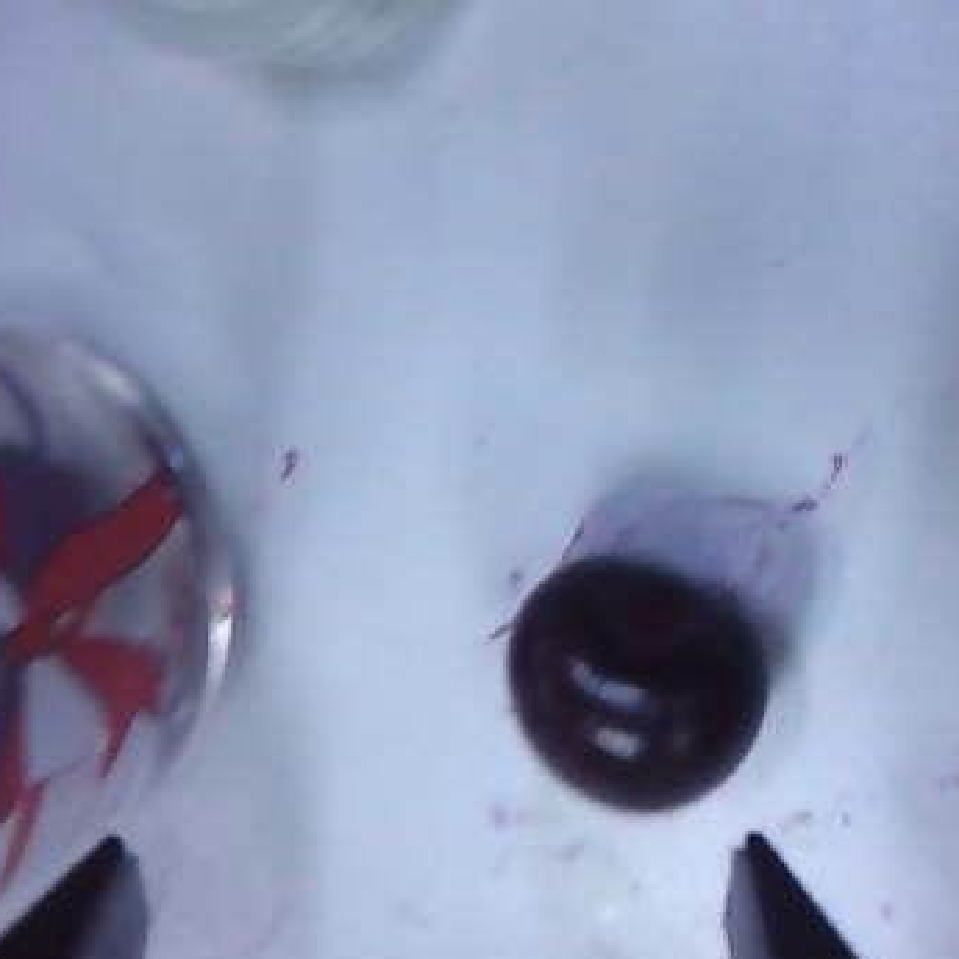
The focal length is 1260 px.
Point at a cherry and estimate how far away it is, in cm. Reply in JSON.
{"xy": [635, 679], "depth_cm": 13.0}
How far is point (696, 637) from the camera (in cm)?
13.3
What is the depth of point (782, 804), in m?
0.15
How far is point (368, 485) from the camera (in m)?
0.16
